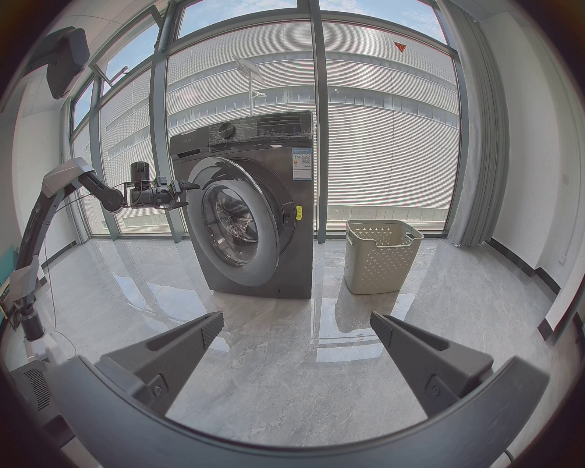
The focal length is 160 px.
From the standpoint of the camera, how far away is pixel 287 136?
0.466 metres

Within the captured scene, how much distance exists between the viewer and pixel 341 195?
1.279m

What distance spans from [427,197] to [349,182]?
2.741 feet

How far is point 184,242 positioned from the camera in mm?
1451

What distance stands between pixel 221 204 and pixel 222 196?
43mm

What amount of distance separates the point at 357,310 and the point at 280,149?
0.788 metres

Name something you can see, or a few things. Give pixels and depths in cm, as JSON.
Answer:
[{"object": "washing machine", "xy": [292, 256], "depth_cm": 67.2}, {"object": "laundry basket", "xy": [380, 260], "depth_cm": 68.8}]

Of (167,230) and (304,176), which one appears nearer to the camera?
(304,176)

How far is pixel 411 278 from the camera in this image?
865mm

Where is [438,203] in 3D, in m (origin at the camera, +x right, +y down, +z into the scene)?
(1.472, -0.311, 1.239)

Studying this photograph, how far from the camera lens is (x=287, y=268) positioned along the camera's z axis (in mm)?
704

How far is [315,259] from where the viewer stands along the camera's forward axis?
1143mm

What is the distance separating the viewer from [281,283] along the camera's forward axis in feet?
2.453

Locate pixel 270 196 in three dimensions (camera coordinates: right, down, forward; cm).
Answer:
(-8.5, -13.6, 57.6)

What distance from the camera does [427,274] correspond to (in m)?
0.877

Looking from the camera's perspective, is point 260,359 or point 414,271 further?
point 414,271

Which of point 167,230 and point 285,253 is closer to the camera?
point 285,253

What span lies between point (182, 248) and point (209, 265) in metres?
0.877
